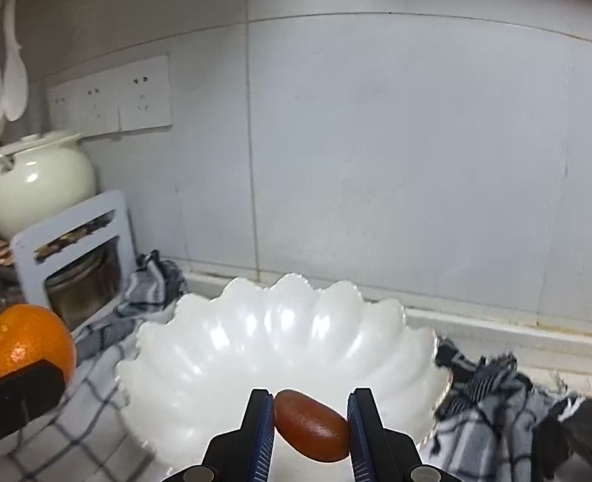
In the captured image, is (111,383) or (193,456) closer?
(193,456)

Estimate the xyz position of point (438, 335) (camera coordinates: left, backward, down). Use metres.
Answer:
(-0.161, -0.419, 0.103)

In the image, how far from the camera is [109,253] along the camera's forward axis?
503 mm

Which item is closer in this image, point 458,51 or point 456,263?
point 458,51

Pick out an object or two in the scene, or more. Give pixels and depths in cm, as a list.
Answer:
- bowl [240,346]: 41.5 cm
- small red oblong fruit [313,425]: 11.1 cm

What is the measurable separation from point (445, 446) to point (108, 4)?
2.132 feet

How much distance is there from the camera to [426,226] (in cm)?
40.2

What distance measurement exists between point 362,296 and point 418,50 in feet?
0.912

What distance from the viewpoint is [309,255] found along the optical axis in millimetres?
465

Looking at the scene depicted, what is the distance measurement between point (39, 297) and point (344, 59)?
409 millimetres

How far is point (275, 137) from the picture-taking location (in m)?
0.427

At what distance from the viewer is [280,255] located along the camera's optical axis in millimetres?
479

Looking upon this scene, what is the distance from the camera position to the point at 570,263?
350mm

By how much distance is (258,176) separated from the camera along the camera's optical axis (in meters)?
0.452

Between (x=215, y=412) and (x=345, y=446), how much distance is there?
0.877 ft

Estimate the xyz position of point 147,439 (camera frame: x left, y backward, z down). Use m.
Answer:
(0.110, -0.250, 0.140)

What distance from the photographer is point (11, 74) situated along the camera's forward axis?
1.309 feet

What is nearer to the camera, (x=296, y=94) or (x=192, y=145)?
(x=296, y=94)
